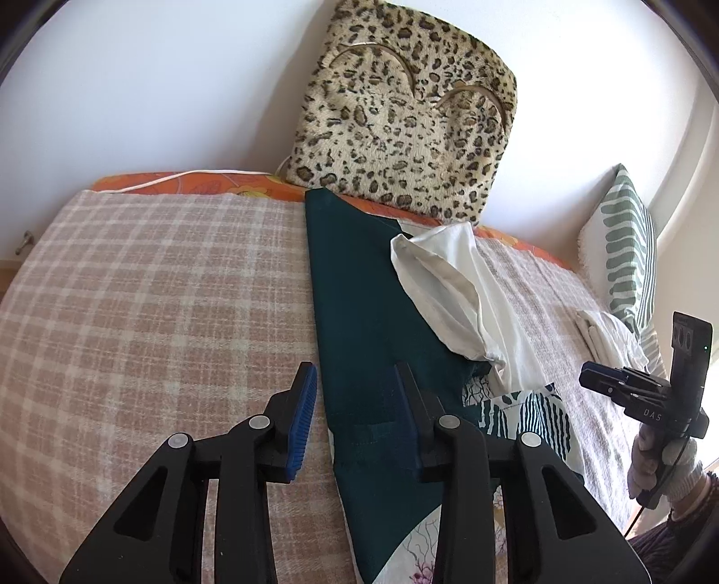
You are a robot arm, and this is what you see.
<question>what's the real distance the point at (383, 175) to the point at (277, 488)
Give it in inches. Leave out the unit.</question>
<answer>16.3</answer>
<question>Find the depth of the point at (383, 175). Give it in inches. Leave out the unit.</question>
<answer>15.7</answer>
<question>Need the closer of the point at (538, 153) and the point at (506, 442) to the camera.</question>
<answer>point at (506, 442)</answer>
